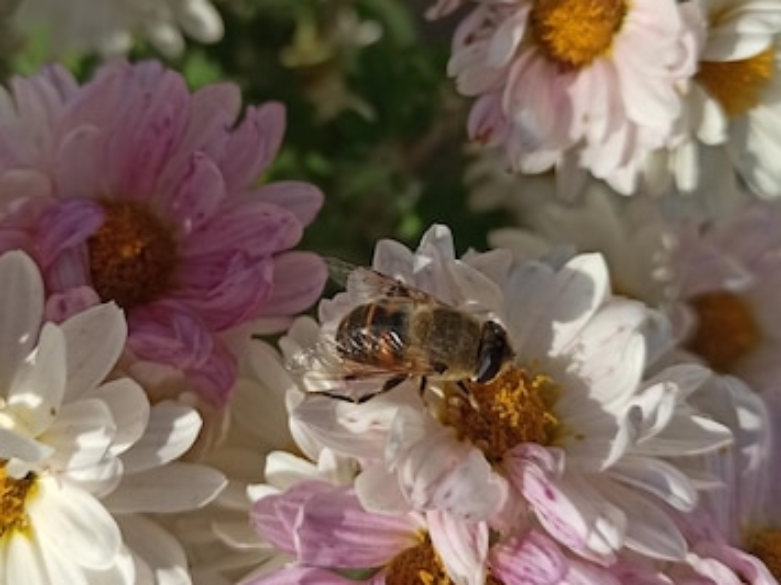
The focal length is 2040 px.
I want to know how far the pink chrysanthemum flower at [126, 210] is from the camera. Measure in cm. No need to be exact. It's roughly 23 cm from the lens.
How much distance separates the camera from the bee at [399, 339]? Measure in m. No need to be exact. It's 0.20 m away.
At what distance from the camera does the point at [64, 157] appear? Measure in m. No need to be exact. Estimated at 0.23 m.
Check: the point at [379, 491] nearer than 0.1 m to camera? No.
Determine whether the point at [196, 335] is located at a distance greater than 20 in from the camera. No.
